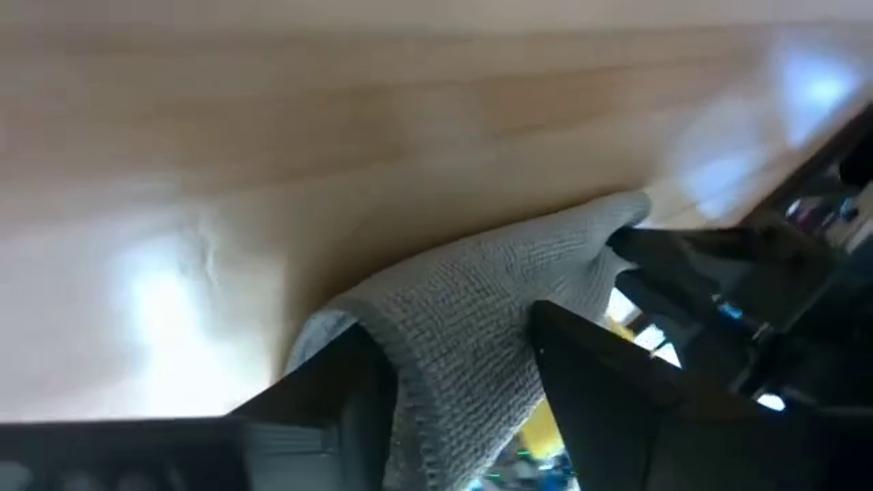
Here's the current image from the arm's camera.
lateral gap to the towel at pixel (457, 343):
left by 6 mm
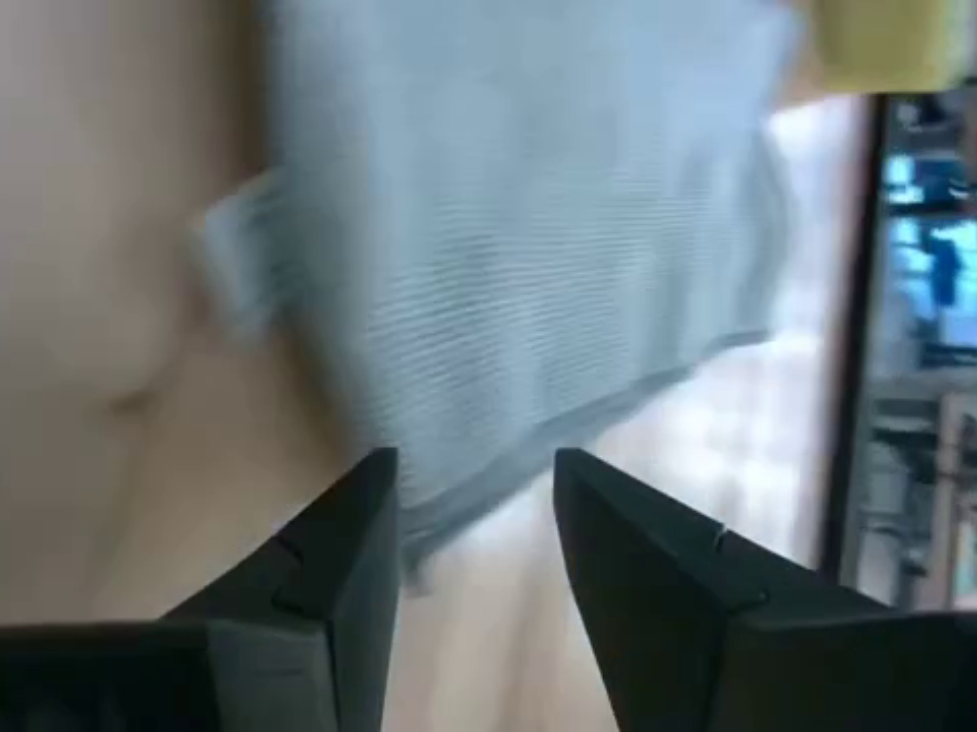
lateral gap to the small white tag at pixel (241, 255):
left by 42 mm
